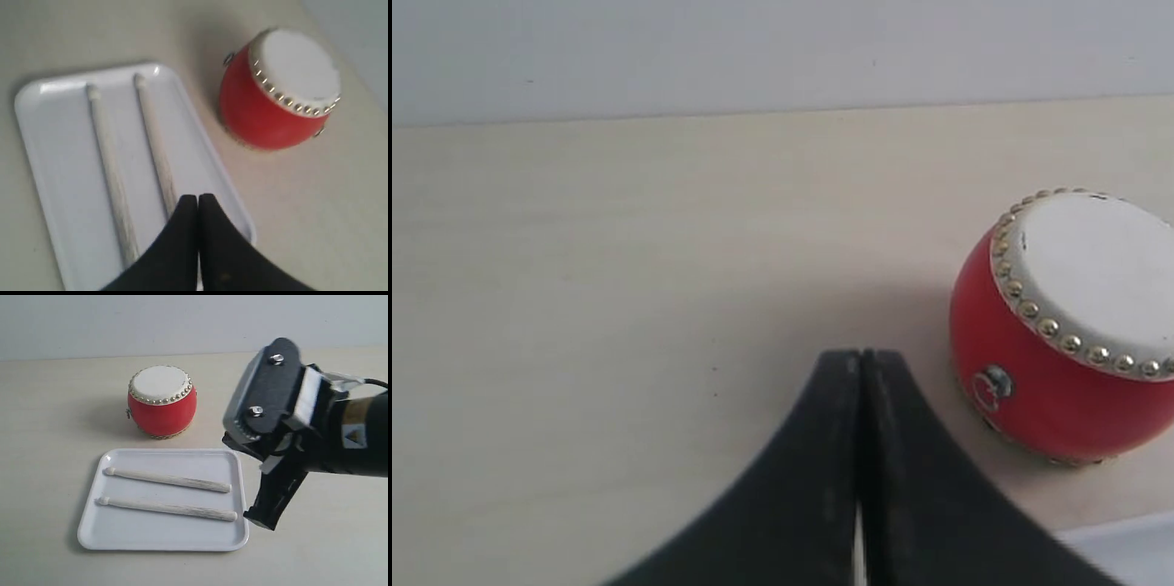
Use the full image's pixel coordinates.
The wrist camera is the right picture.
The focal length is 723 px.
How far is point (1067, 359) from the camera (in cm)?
35.6
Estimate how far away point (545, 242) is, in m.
0.48
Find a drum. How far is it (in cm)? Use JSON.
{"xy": [1084, 327], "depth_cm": 35.5}
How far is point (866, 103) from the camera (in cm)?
64.9
